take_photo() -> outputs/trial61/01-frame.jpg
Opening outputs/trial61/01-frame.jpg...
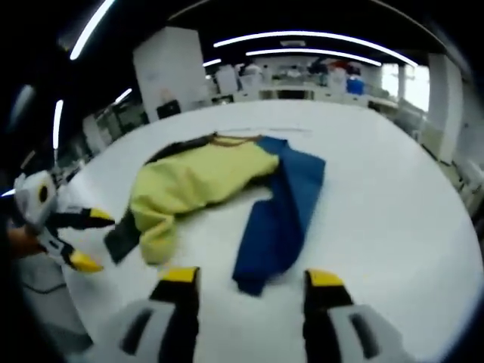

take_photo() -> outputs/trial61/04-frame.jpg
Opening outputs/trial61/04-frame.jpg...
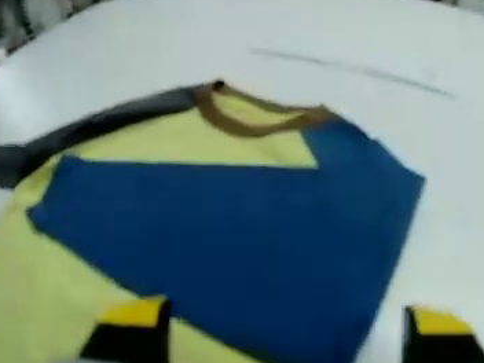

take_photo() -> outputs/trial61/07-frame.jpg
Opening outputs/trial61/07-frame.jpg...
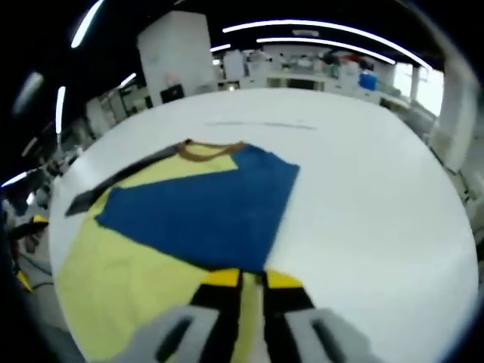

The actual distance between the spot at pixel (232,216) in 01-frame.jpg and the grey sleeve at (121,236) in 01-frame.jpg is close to 6.9 in.
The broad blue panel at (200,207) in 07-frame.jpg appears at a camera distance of 6.9 in.
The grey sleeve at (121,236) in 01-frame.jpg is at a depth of 7.0 in.
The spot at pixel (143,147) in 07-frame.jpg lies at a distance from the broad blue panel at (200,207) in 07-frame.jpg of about 14.1 in.
